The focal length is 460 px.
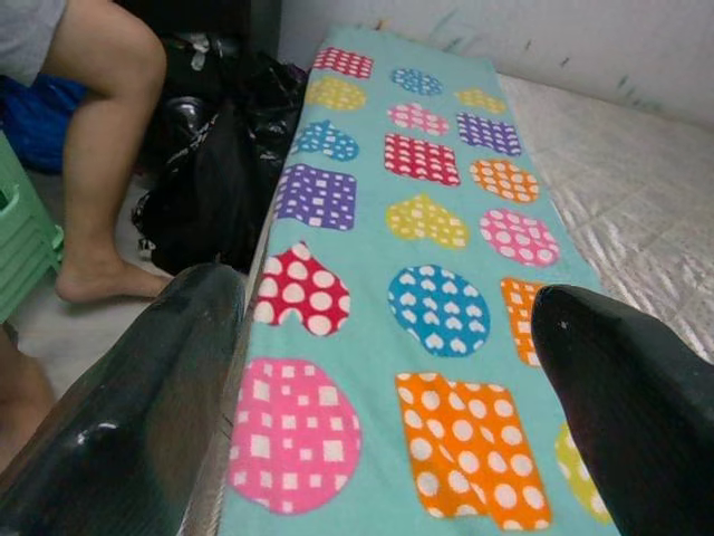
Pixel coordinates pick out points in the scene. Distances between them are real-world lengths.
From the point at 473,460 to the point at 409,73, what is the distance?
0.888 m

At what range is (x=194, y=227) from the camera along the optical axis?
884mm

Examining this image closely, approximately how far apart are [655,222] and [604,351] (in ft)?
2.984

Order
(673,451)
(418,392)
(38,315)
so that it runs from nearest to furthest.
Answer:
(673,451) < (418,392) < (38,315)

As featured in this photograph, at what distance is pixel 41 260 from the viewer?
797 mm

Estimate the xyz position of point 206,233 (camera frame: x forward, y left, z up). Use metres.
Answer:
(0.882, 0.306, 0.065)

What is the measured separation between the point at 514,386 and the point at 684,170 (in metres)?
0.893

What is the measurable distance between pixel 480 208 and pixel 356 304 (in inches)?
12.17

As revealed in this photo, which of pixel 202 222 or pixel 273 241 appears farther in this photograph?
pixel 202 222

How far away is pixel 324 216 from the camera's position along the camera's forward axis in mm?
608

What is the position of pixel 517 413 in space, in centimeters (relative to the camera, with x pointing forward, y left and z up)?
(45.8, -15.4, -14.7)

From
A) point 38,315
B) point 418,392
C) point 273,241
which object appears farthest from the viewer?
point 38,315

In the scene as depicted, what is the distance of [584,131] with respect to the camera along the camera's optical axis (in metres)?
1.081

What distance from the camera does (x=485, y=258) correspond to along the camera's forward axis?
0.625 meters

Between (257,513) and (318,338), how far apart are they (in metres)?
0.171

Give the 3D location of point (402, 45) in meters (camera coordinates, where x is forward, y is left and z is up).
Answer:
(1.168, -0.097, 0.572)

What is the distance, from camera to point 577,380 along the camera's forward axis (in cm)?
8.4

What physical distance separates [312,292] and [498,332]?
0.724ft

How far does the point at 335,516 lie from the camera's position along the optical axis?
0.351 m

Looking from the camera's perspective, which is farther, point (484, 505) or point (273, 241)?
point (273, 241)

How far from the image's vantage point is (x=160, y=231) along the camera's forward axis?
3.120 feet

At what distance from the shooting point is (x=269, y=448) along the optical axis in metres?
0.373

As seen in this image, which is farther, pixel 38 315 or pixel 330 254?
pixel 38 315
